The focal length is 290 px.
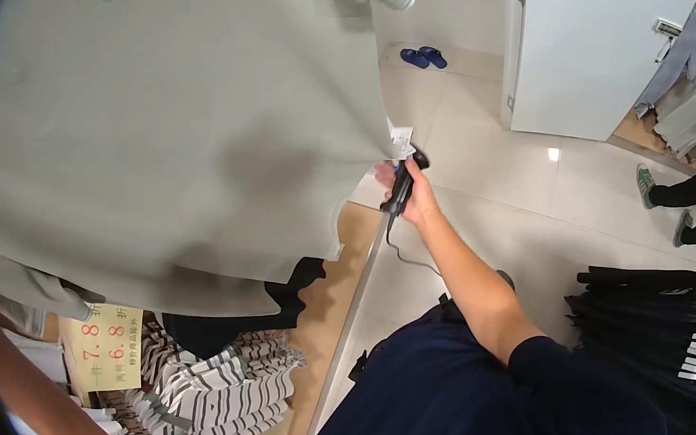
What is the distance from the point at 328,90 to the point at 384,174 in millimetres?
335

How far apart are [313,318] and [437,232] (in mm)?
1274

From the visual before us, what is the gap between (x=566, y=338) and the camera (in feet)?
3.294

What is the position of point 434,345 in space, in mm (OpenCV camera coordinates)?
(123, 195, 391)

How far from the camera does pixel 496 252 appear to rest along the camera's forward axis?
1323 millimetres

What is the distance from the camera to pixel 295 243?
0.465 m

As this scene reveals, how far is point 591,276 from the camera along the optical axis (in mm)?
1089

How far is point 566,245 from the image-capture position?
1182 millimetres

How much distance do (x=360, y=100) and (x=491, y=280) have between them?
0.320 m

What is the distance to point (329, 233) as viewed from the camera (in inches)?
19.68

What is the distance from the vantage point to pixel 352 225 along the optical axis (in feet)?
5.710

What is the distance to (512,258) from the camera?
1281 mm

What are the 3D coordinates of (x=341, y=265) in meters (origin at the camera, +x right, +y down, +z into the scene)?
(-0.040, 0.255, 1.539)

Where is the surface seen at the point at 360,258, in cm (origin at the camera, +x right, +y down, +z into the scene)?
(6.7, 22.2, 158.1)

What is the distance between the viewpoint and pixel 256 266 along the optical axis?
1.432ft

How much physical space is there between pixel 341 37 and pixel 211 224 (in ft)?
0.742
